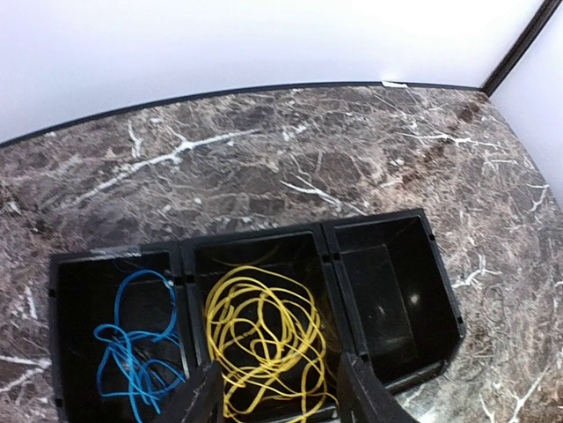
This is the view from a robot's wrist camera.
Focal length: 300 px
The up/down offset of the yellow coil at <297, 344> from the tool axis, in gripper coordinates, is 14.0 cm down.
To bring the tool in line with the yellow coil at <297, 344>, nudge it right.
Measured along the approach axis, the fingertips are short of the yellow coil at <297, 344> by 13.6 cm.
